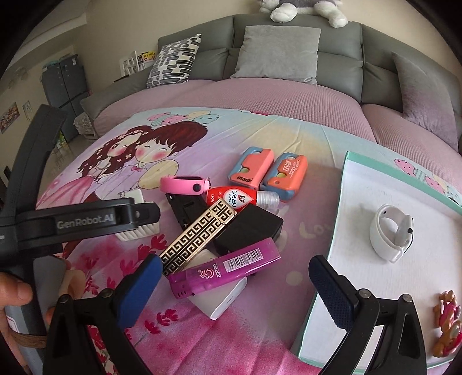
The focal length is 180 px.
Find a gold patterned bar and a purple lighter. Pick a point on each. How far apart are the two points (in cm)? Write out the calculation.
Gold patterned bar: pixel (199, 236), depth ~ 13.7 cm
Purple lighter: pixel (225, 269), depth ~ 11.3 cm
Gap in the image plane ~ 2.8 cm
Depth gap = 13.7 - 11.3 = 2.4 cm
Straight-line distance = sqrt(gap in the image plane**2 + depth gap**2) = sqrt(2.8**2 + 2.4**2) = 3.7 cm
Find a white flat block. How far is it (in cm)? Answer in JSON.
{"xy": [219, 300], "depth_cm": 11.0}
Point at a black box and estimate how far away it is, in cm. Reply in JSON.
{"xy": [248, 230], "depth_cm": 14.4}
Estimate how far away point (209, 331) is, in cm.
11.1
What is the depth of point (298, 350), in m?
0.076
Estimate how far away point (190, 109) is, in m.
0.424
